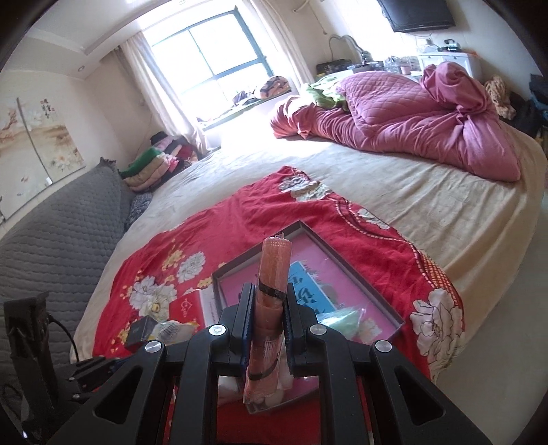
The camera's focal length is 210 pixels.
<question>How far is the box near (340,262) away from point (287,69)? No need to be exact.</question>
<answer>approximately 120 inches</answer>
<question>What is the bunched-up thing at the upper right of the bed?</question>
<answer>It is a crumpled pink quilt.</answer>
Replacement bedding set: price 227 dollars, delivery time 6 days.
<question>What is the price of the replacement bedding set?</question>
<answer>227 dollars</answer>
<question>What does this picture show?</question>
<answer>It shows a bedroom where my dark gripper is over an open, pink-lined container on a bed covered with a red floral cloth.</answer>
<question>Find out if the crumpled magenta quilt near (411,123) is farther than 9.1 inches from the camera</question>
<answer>yes</answer>
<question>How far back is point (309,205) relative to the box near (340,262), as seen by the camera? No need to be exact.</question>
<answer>approximately 6 inches</answer>
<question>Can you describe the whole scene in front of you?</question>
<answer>I'm looking at a bedroom with a large bed beneath a slanted window with pale curtains. A red floral cloth is spread over the cream bedding, and an open container with a pink interior sits on it holding a few items. My dark gripper reaches in from the bottom of the view, and a bunched-up pink quilt lies toward the far side of the bed.</answer>
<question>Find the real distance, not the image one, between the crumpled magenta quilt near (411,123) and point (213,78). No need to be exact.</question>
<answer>approximately 136 inches</answer>
